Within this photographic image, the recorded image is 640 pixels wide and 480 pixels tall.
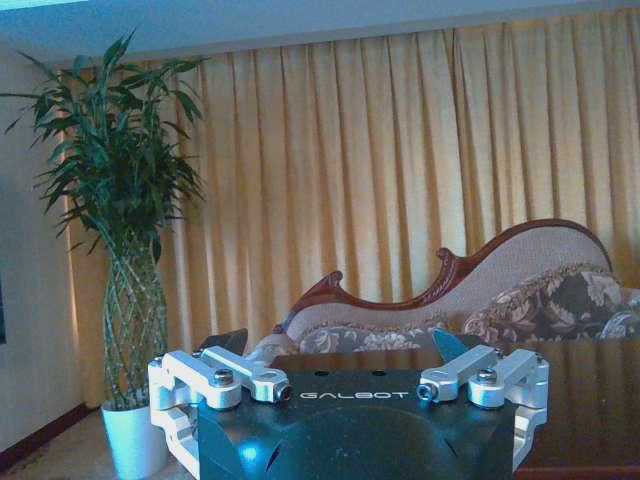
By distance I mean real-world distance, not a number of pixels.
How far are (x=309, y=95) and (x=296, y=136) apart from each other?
0.920 ft

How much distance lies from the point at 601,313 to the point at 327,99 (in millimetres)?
1910

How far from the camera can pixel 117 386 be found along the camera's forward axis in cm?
192.7

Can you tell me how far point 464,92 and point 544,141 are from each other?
597mm

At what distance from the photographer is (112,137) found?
71.88 inches

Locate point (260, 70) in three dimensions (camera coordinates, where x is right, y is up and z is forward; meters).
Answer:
(-0.399, 1.146, 2.580)

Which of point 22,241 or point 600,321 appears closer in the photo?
point 600,321

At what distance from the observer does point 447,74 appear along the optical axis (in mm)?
2489

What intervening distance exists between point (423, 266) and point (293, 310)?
3.122 ft

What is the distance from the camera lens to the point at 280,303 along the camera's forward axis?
2584mm

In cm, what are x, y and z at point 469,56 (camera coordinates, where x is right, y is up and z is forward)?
(95.3, 120.9, 251.1)

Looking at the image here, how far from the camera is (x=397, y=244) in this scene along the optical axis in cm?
252.7

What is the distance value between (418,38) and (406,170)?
85.1 cm

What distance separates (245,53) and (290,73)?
0.331 metres

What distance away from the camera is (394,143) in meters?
2.525

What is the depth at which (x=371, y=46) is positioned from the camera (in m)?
2.533

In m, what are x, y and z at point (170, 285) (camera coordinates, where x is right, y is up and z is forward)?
(-0.999, -0.271, 2.606)

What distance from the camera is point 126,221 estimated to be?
1903 mm

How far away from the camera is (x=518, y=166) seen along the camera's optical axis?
8.218 feet

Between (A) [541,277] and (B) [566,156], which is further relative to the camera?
(B) [566,156]

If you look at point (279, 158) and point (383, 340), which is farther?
point (279, 158)
